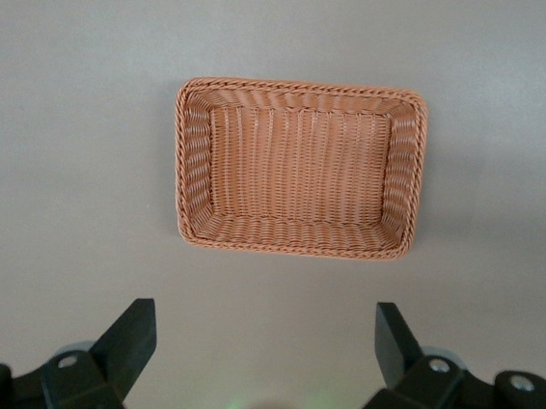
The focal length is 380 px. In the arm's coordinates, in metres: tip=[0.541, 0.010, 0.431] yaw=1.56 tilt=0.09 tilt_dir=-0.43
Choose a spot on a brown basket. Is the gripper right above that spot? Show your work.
Brown basket: at (302, 168)
Spot straight below the gripper: (293, 174)
Gap right in the picture ≈ 0.015 m
Gap up in the picture ≈ 0.009 m
Picture right, in the arm's axes = (cos(yaw), sin(yaw)) = (cos(1.56), sin(1.56)) = (0.011, 1.000)
Picture up, in the arm's axes = (-sin(yaw), cos(yaw)) = (-1.000, 0.011)
Move = gap right × picture right + gap up × picture up = 0.015 × (0.011, 1.000) + 0.009 × (-1.000, 0.011) = (-0.009, 0.015) m
Goal = tip + move = (0.541, 0.010) + (-0.009, 0.015) = (0.532, 0.025) m
Distance to move = √((-0.009)² + 0.015²) = 0.017 m
Lined up (within 0.02 m)? 0.017 < 0.02, so yes
